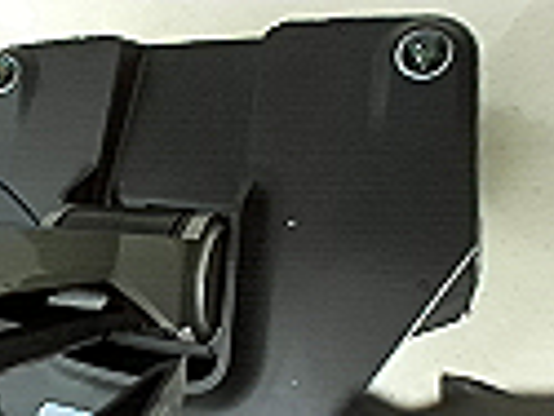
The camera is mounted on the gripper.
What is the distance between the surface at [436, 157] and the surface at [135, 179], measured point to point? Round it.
Close to 34 centimetres.

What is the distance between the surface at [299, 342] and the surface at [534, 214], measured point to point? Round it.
Close to 45 centimetres.

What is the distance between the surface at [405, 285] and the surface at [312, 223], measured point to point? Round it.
Close to 10 centimetres.

